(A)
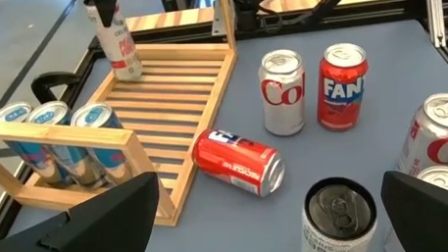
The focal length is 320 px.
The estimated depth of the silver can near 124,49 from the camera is 57.6 cm.
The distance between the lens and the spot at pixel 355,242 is 22.1 cm.
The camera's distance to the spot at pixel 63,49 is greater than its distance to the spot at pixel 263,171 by 210.5 cm.
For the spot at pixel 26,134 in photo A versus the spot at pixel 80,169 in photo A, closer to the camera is the spot at pixel 26,134 in photo A.
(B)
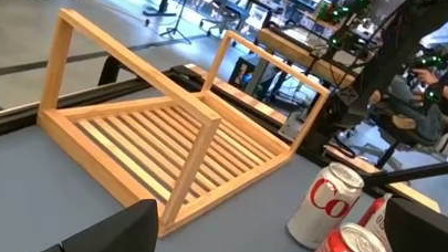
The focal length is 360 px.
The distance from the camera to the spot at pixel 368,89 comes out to 70.0 cm.
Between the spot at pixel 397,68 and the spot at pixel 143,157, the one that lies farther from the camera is the spot at pixel 397,68.
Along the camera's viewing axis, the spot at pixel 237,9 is 338.3 cm out.
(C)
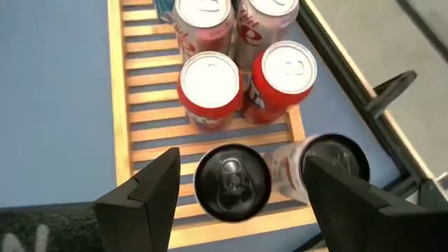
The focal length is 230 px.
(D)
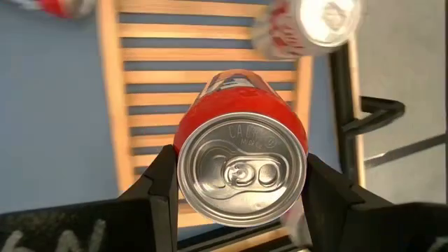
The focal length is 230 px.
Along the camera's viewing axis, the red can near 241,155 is 8.8 cm out.
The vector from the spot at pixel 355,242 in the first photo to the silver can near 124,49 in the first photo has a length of 49.8 cm.
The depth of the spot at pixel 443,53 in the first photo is 57.5 cm.
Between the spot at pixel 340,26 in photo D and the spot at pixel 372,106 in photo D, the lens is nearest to the spot at pixel 340,26 in photo D.
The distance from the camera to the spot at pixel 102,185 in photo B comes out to 44.2 cm.
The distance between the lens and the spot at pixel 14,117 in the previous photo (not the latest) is 33.0 cm.
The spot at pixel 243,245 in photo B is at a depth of 44.8 cm.
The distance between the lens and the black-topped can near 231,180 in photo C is 15.8 cm.
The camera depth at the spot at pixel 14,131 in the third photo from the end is 47.0 cm.
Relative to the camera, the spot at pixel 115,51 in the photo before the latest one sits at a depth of 34.2 cm.
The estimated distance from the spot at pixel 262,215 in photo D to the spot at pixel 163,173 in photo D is 4.5 cm.
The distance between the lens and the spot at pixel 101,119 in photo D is 27.5 cm.
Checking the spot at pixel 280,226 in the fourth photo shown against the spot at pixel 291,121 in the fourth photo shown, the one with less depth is the spot at pixel 291,121 in the fourth photo shown.
